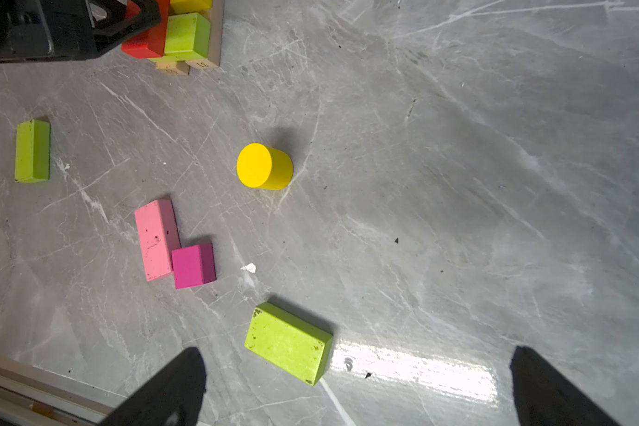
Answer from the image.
What is the distance between the camera and the yellow cylinder? Report lengths in metres.
Answer: 0.220 m
To aim at the yellow cylinder, where should the TCP go, across and up or down? Report lengths in metres.
Answer: left by 0.063 m / up by 0.001 m
is the pink block at (155, 218) on the gripper's right side
True or false?
Answer: false
Question for the scene: gripper goes 0.091 m ahead in its facing direction — is the pink block at (155, 218) still beyond it? True or false?
Answer: true
